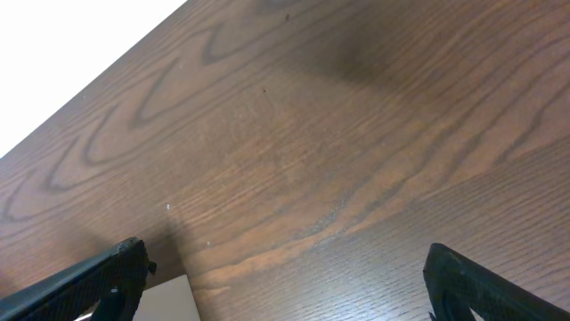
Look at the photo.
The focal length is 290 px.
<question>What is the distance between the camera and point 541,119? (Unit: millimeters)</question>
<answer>229 mm.</answer>
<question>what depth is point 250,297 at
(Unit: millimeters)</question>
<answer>306 mm.</answer>
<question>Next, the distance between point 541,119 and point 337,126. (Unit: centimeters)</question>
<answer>16.4 cm.</answer>
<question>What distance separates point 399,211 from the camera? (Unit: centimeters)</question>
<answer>26.2 cm.</answer>
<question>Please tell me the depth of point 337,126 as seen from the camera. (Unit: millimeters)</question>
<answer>289 mm.</answer>
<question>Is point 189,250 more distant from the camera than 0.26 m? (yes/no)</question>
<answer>Yes.</answer>
